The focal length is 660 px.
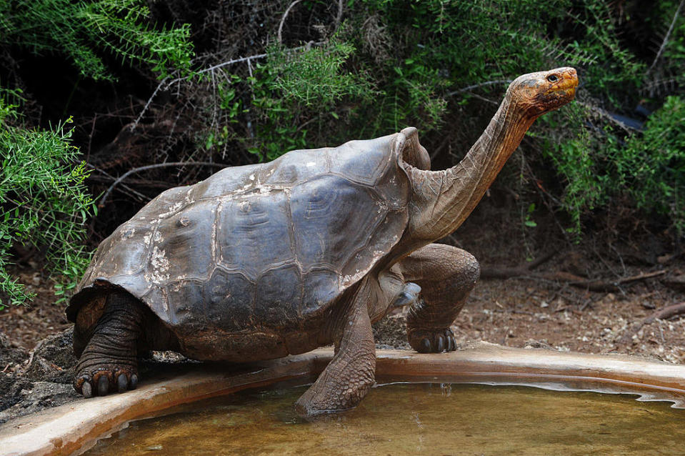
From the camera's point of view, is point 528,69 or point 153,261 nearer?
point 153,261

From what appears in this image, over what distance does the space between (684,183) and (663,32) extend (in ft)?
6.74

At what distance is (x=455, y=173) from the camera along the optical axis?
10.8ft

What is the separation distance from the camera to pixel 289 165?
341 centimetres

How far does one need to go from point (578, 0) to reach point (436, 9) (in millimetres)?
1645

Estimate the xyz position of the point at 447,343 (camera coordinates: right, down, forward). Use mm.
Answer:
(636, 699, 4020)

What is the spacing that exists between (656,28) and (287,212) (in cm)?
586

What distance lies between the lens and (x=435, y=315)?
4012 mm

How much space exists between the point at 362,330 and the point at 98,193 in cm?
323

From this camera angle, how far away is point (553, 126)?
5.36 m

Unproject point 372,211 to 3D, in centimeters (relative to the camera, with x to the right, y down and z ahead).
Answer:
(15, -8, 327)

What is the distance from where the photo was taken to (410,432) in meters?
2.69

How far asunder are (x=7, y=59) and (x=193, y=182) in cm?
180

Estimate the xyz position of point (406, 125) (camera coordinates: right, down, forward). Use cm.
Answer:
(50, -81, 523)

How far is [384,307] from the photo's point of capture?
345cm

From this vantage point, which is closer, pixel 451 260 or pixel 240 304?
pixel 240 304

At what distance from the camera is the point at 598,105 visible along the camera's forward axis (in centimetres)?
654

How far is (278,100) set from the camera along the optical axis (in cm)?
474

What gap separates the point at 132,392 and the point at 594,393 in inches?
88.7

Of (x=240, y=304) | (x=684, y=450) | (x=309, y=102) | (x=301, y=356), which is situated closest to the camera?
(x=684, y=450)

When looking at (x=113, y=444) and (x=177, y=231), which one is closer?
(x=113, y=444)

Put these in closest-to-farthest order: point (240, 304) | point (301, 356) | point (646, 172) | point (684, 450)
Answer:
point (684, 450) < point (240, 304) < point (301, 356) < point (646, 172)

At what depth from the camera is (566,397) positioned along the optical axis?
3.21m
